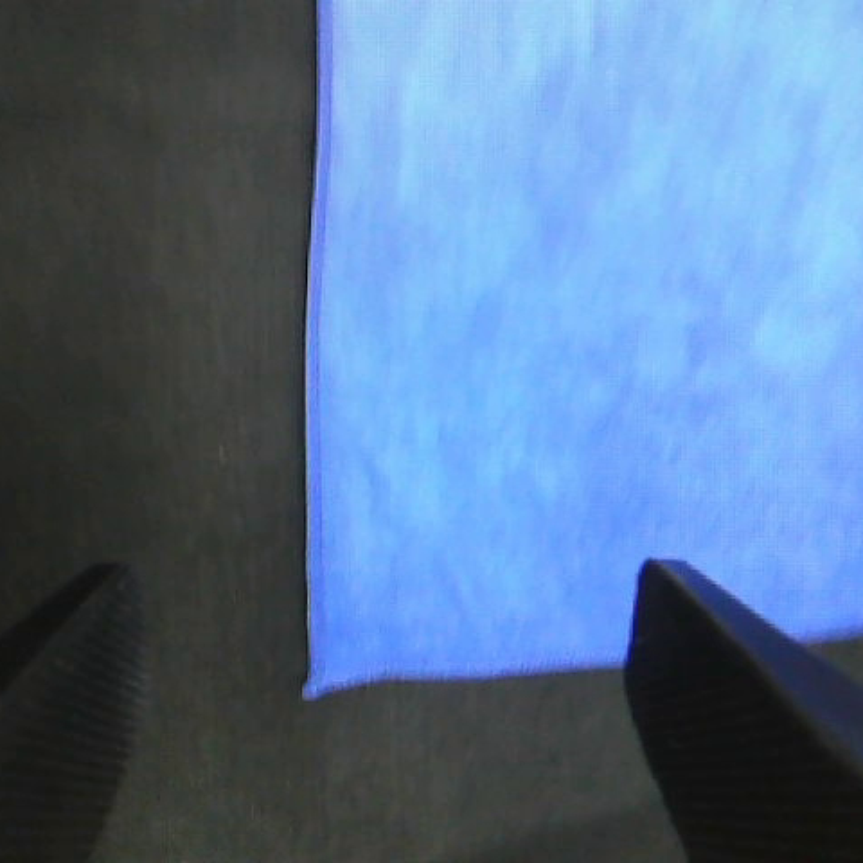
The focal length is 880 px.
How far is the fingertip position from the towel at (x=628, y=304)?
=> around 0.265 metres
